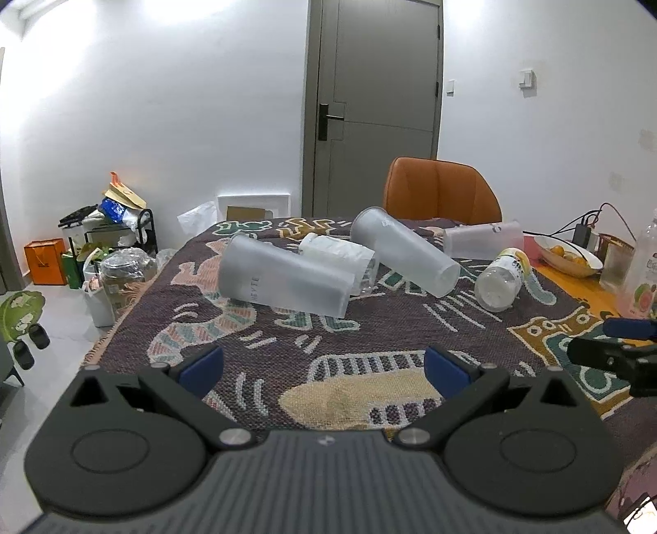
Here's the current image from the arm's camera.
Question: I'd like to know the width of the frosted cup at pixel (400, 249). Answer in centimeters.
Answer: 6.3 centimeters

Question: Say which is more distant from the camera: the fruit bowl at pixel (580, 271) or the frosted cup at pixel (400, 249).
Answer: The fruit bowl

Question: Report the point-to-point distance between the fruit bowl at pixel (580, 271) and the frosted cup at pixel (400, 249). Answer in centimeters.
Answer: 46.2 centimeters

